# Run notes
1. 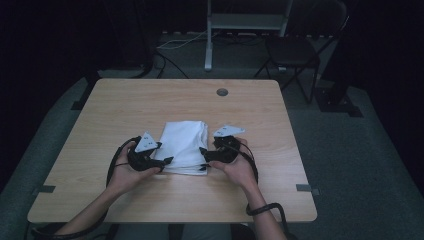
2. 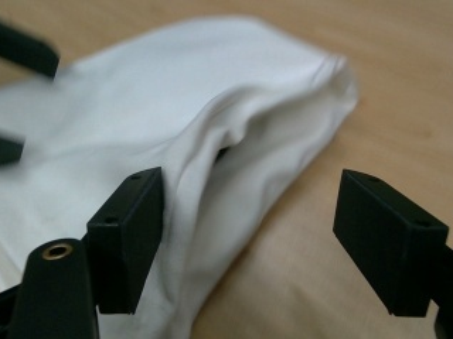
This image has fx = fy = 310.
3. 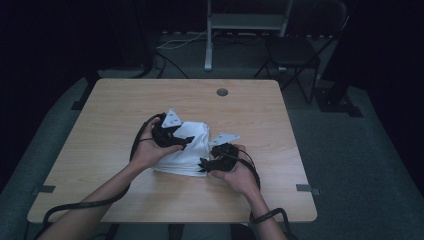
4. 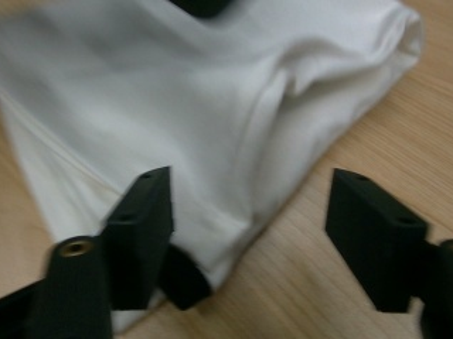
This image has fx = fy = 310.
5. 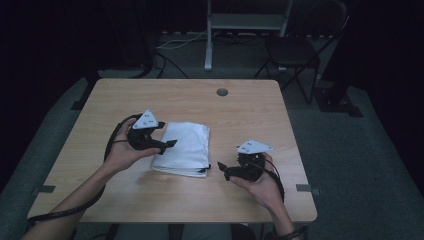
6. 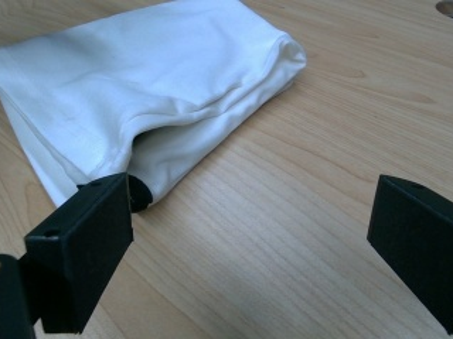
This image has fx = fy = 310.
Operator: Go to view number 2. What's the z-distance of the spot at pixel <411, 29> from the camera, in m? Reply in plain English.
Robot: From the lens, the spot at pixel <411, 29> is about 0.249 m away.
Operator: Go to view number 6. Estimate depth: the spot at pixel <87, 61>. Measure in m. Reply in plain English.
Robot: The spot at pixel <87, 61> is at a depth of 0.220 m.
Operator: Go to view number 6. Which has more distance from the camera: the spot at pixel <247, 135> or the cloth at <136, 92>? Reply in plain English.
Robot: Of the cloth at <136, 92> and the spot at pixel <247, 135>, the more remote from the camera is the spot at pixel <247, 135>.
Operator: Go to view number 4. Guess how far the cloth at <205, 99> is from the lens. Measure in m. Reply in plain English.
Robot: Judging by eye, the cloth at <205, 99> is 0.155 m from the camera.
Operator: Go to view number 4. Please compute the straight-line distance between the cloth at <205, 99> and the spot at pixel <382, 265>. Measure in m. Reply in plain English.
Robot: Measured point to point, the cloth at <205, 99> and the spot at pixel <382, 265> are 0.112 m apart.
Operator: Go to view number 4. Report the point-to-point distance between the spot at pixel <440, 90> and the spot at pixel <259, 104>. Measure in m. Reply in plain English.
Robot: The spot at pixel <259, 104> lies at a distance from the spot at pixel <440, 90> of about 0.111 m.
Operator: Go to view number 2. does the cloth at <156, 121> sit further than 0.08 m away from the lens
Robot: yes
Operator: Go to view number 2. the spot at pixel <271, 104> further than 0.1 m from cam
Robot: yes
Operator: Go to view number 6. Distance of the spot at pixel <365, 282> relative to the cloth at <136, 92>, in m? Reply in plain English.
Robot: The straight-line distance between the cloth at <136, 92> and the spot at pixel <365, 282> is 0.150 m.
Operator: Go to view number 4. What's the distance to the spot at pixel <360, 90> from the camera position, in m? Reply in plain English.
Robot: Looking through the camera, the spot at pixel <360, 90> is about 0.161 m away.
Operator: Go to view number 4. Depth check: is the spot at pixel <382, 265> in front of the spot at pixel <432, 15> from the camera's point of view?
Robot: yes
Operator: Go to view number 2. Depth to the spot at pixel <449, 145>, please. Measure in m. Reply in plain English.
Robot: The range from the camera to the spot at pixel <449, 145> is 0.174 m.
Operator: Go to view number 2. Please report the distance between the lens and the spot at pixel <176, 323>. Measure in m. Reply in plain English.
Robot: The distance from the camera to the spot at pixel <176, 323> comes out to 0.097 m.
